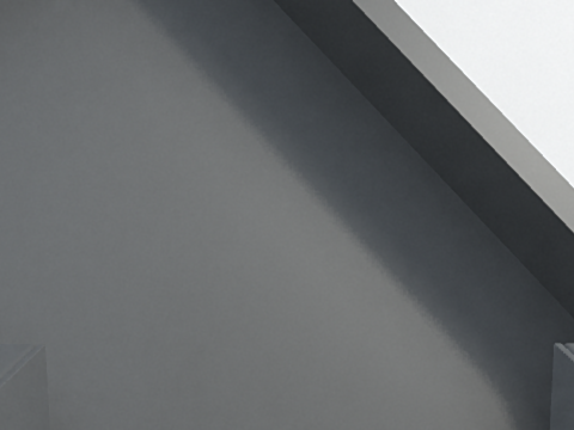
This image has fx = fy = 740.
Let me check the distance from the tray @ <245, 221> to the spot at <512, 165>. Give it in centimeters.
6.7 cm
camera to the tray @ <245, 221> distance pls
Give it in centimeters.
18.9 cm
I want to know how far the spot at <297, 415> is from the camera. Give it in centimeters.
18.2 cm
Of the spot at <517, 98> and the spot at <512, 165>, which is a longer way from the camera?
The spot at <517, 98>
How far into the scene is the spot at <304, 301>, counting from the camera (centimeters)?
18.7 cm
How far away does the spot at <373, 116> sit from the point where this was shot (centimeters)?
19.8 cm
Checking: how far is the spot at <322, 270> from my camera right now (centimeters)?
18.9 cm
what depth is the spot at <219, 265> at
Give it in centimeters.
18.6 cm
